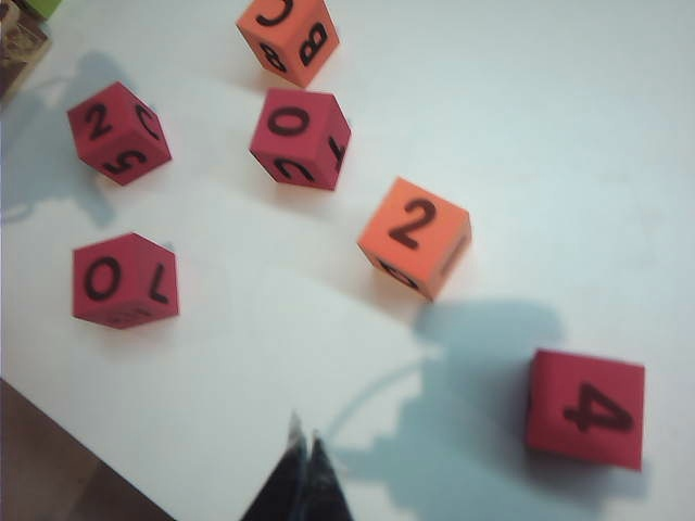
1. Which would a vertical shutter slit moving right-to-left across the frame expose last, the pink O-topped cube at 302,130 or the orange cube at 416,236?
the pink O-topped cube
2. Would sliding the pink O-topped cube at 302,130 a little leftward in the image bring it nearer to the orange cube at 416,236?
no
